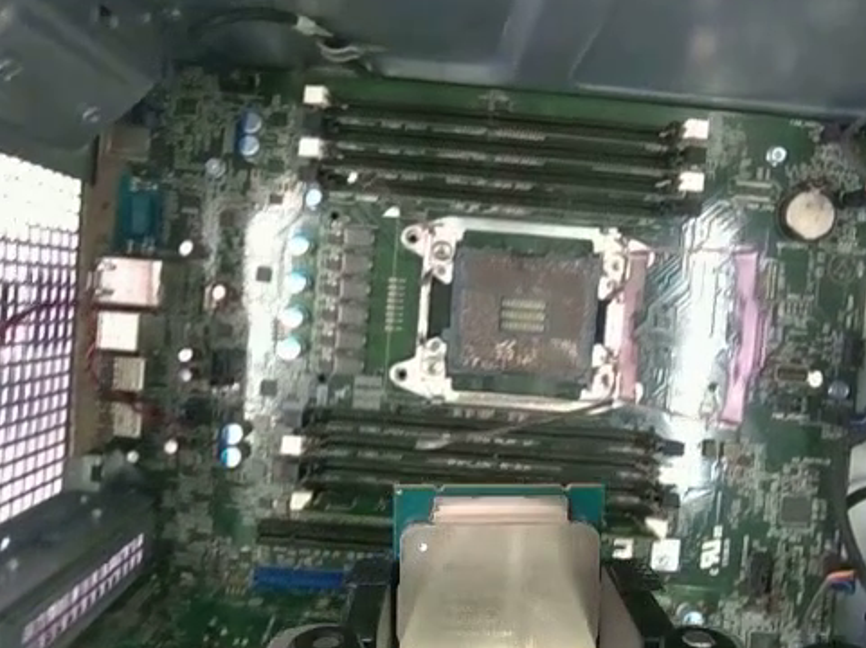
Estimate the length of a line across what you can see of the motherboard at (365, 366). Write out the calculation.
Physical span ≈ 30.8 cm
Opposite edges: (90, 361), (855, 376)
Apparent span = √((855 - 90)² + (376 - 361)²) = 765 px
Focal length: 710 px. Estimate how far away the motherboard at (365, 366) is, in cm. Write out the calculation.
Depth = focal length · physical span / apparent span = 710 · 30.8 / 765 = 28.6 cm
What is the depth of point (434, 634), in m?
0.145
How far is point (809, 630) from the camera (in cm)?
29.9
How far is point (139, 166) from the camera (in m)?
0.284
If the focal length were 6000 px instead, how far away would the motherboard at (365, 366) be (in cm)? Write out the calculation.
Depth = focal length · physical span / apparent span = 6000 · 30.8 / 765 = 241.6 cm
